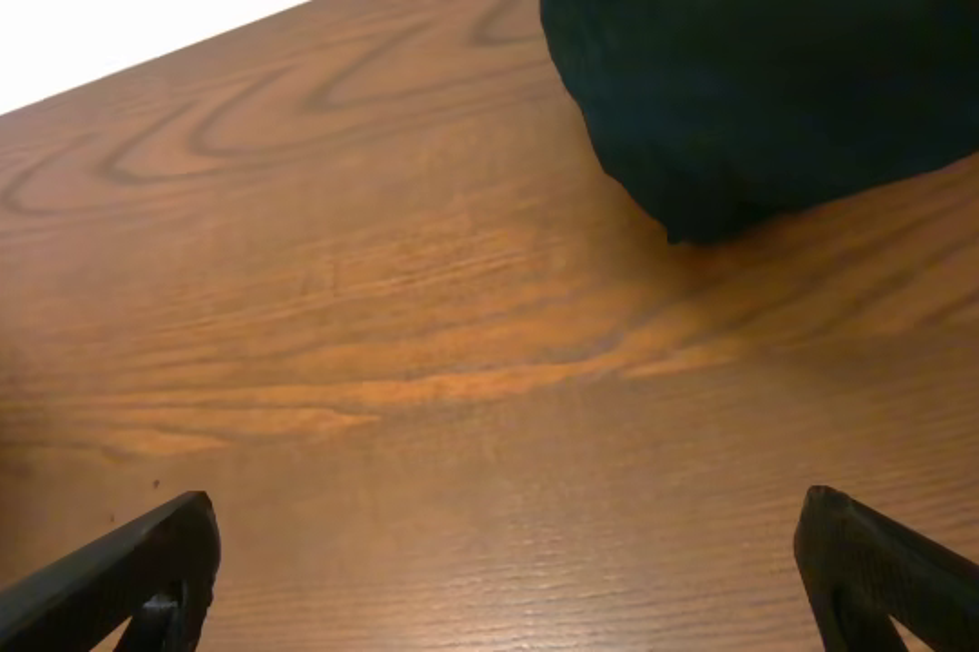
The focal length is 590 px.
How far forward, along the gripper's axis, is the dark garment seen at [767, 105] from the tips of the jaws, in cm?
24.5 cm in the pointing direction.
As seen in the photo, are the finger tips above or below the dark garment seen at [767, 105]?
The finger tips appear below the dark garment seen at [767, 105] in the photo.
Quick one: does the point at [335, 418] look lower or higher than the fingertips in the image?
In the image, the point at [335, 418] appears higher than the fingertips.
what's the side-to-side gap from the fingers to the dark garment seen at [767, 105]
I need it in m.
0.133 m to the right to line up with the dark garment seen at [767, 105].
